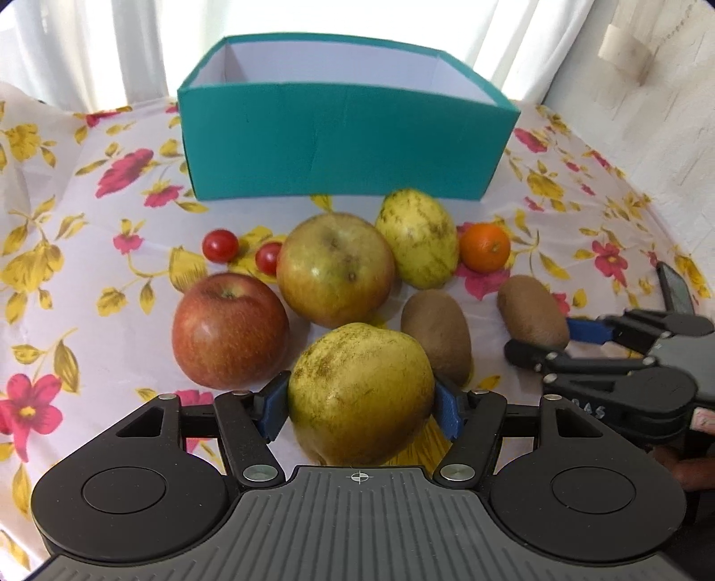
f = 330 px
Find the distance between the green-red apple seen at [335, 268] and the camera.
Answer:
6.8 inches
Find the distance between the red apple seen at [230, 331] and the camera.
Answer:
5.8 inches
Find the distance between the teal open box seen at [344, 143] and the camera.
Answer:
9.6 inches
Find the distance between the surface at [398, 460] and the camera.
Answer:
6.7 inches
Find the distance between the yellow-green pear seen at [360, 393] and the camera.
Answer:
4.1 inches
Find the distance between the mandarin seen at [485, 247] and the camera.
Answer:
9.3 inches
